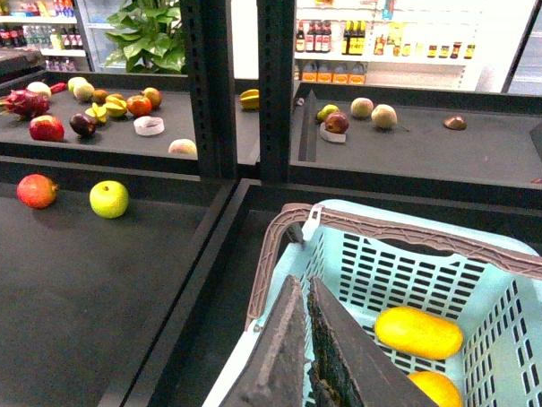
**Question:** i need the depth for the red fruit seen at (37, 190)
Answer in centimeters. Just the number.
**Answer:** 81.2

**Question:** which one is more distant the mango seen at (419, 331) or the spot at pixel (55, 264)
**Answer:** spot at pixel (55, 264)

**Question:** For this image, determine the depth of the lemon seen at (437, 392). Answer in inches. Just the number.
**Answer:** 16.8

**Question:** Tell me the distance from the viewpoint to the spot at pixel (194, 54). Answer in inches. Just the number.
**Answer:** 26.8

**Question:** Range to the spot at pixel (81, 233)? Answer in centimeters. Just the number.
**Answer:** 76.6

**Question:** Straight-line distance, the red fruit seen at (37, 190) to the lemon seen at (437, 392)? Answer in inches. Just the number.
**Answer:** 34.4

